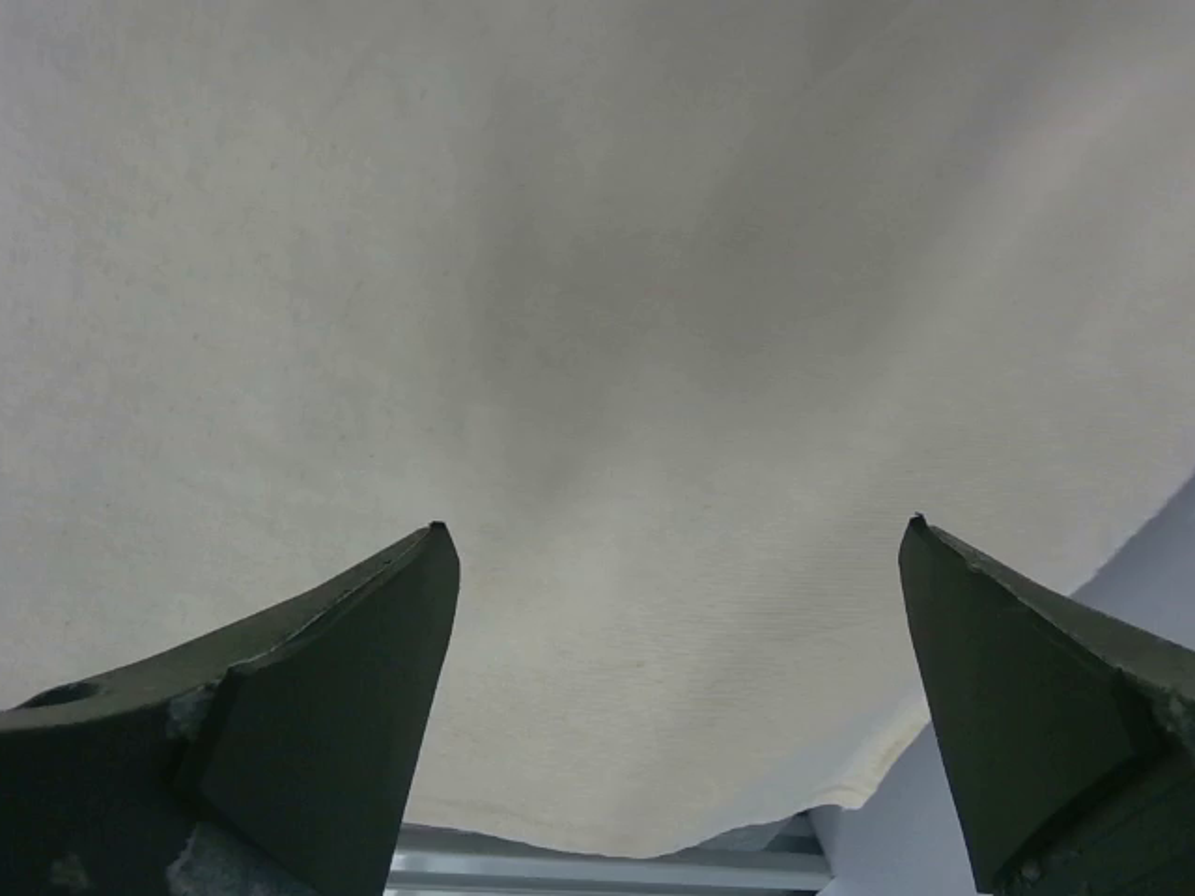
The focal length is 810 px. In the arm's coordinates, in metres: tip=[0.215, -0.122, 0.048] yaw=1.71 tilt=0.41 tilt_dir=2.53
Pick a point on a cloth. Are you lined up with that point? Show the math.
Cloth: at (663, 288)
Where the gripper would land: (624, 425)
Error right in the image ≈ 0.011 m
Error up in the image ≈ 0.032 m
Image right, in the arm's axes = (cos(yaw), sin(yaw)) = (cos(1.71), sin(1.71)) = (-0.139, 0.990)
Image up, in the arm's axes = (-sin(yaw), cos(yaw)) = (-0.990, -0.139)
Move = error right * image right + error up * image up = 0.011 * (-0.139, 0.990) + 0.032 * (-0.990, -0.139) = (-0.033, 0.006) m
Target = tip + move = (0.215, -0.122) + (-0.033, 0.006) = (0.182, -0.116) m
Distance to move = sqrt((-0.033)^2 + 0.006^2) = 0.034 m
Lined up (within 0.02 m)? 0.034 >= 0.02, so no
